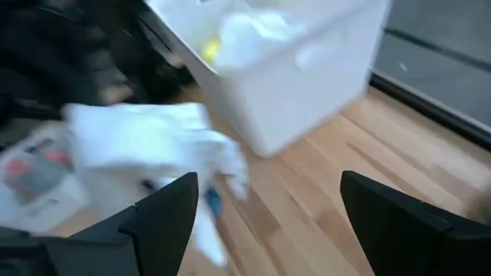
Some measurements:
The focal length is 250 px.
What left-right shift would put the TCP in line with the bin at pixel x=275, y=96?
Around 2.4 centimetres right.

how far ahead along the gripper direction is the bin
25.3 centimetres from the fingertips.

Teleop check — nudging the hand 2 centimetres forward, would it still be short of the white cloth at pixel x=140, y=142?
yes

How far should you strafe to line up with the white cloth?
Probably 8.1 centimetres left.

